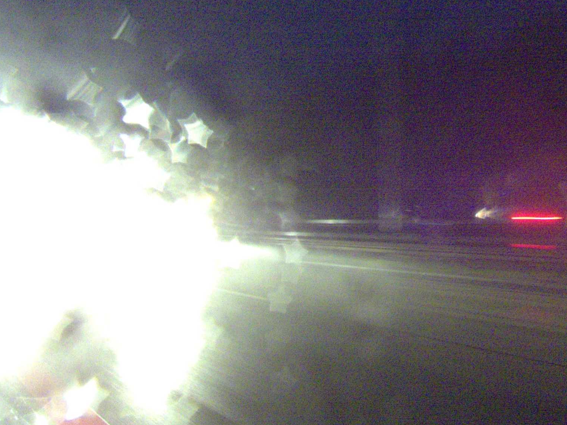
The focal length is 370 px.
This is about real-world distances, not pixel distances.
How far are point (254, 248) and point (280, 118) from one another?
1343 centimetres

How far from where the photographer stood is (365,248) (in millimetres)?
11286

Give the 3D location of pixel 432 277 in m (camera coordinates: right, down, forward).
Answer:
(3.75, 1.58, 9.15)

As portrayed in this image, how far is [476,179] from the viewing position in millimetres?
41002

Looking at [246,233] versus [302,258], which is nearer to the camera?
[302,258]

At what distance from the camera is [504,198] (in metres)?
38.5

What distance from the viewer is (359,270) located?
10419mm

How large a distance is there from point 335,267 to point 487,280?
428 centimetres

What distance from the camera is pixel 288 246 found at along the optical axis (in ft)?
44.8

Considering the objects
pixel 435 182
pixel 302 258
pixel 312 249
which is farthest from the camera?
pixel 435 182

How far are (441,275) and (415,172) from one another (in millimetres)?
40623

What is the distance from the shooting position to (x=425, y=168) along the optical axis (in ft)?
153

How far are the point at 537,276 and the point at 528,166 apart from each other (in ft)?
123

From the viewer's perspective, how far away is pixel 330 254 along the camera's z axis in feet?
40.6

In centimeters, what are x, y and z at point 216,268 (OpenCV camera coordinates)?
(-197, 164, 1129)

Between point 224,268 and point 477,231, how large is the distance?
25.4ft

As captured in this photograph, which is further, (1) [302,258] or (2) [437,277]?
(1) [302,258]

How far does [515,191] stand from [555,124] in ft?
24.0

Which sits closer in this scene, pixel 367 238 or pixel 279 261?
pixel 367 238

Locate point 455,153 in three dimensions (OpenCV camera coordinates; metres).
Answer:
(21.41, -7.13, 45.09)

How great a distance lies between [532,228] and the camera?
981cm

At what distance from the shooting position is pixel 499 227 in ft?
34.2

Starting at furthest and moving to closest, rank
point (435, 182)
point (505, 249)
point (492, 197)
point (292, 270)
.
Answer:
point (435, 182) → point (492, 197) → point (292, 270) → point (505, 249)
